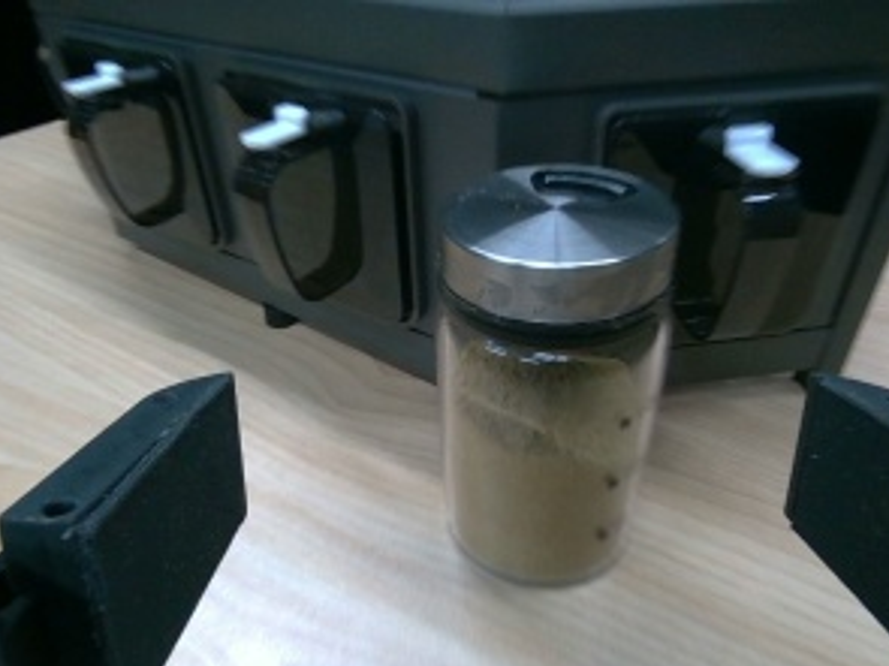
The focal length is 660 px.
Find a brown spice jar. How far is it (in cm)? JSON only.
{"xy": [552, 408], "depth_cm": 14.0}
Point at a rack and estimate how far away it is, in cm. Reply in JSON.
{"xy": [498, 58], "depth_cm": 15.2}
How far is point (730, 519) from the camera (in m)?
0.188
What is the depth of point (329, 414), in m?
0.229
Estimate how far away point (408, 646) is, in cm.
16.1
